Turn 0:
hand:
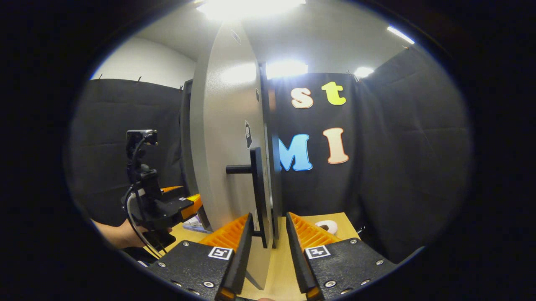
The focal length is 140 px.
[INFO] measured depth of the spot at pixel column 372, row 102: 62 centimeters.
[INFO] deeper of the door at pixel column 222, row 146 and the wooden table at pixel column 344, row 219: The wooden table.
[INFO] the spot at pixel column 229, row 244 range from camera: 7 centimeters.
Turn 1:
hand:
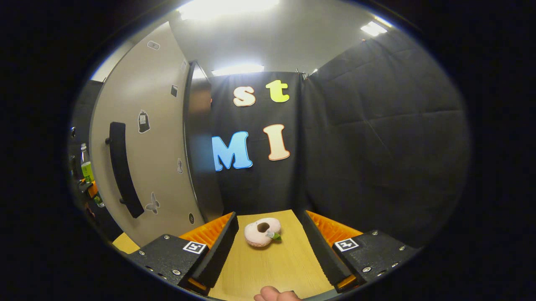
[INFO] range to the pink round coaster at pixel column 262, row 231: 47 centimeters.
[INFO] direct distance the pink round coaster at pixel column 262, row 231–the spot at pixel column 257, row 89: 103 centimeters.
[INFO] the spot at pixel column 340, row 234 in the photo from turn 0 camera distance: 50 centimeters.
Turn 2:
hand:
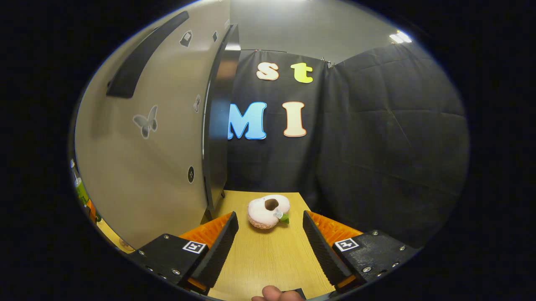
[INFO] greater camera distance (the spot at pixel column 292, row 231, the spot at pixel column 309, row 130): The spot at pixel column 309, row 130.
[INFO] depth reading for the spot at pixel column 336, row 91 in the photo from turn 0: 82 centimeters.
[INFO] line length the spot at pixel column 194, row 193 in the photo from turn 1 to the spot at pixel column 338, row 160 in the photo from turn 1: 70 centimeters.
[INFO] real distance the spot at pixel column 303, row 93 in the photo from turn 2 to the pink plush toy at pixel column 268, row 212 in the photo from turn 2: 82 centimeters.
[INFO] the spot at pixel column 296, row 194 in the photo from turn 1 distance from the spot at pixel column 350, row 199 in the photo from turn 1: 36 centimeters.
